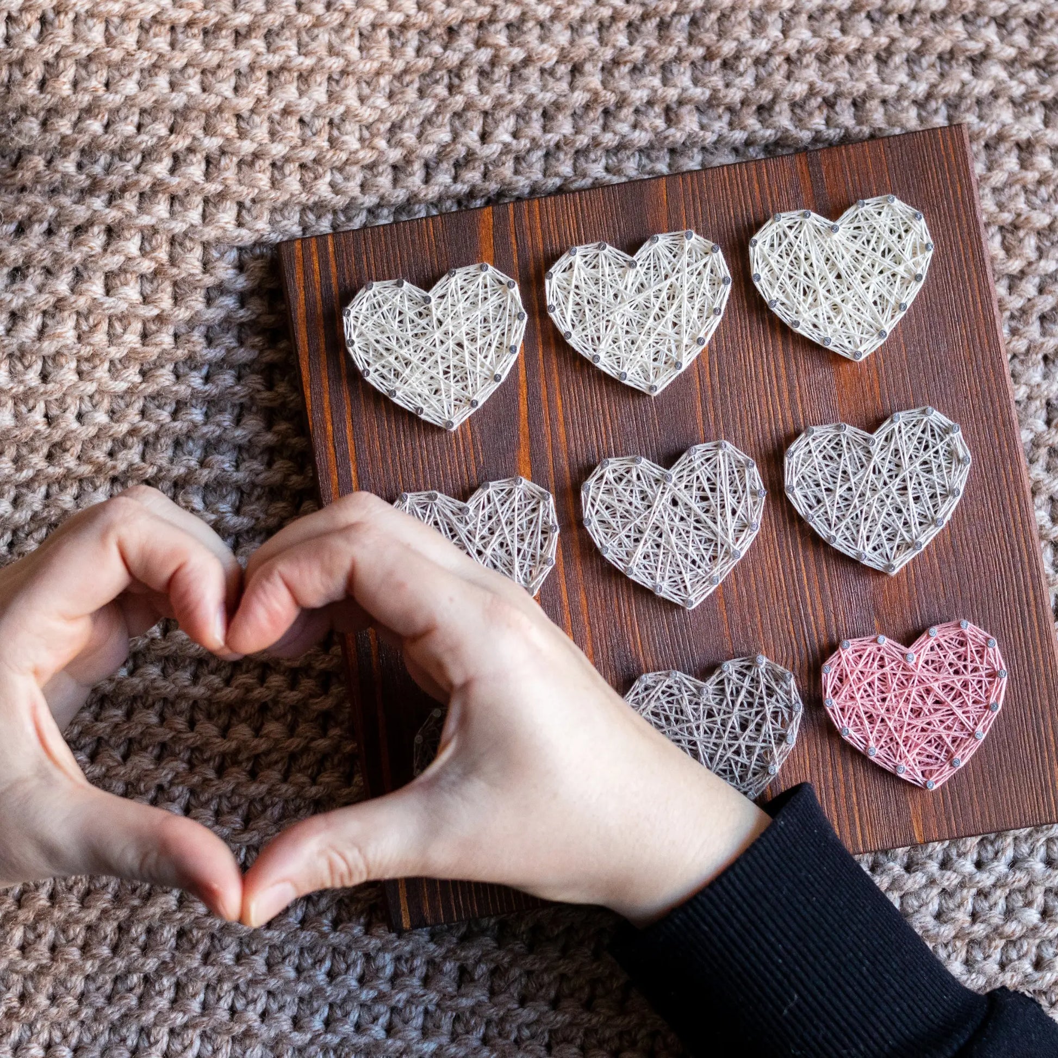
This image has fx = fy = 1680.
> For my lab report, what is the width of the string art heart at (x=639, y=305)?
~2.4 in.
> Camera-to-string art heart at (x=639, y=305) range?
~22.4 in.
